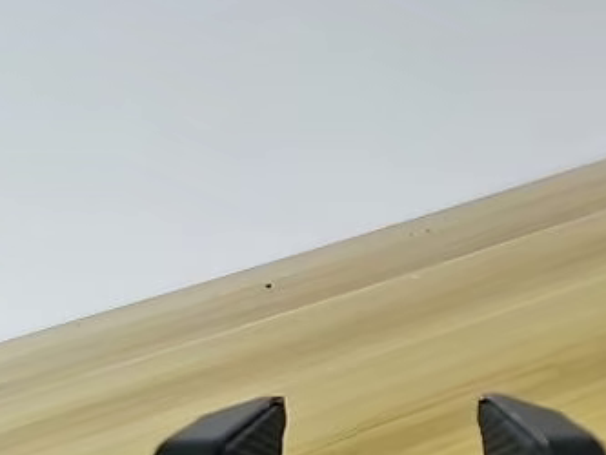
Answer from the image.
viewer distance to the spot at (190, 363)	44.6 centimetres
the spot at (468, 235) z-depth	55.7 centimetres
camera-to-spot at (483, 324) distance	37.8 centimetres
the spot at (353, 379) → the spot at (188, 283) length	29.5 centimetres
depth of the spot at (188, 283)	60.2 centimetres
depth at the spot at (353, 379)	35.4 centimetres
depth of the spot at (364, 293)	49.5 centimetres
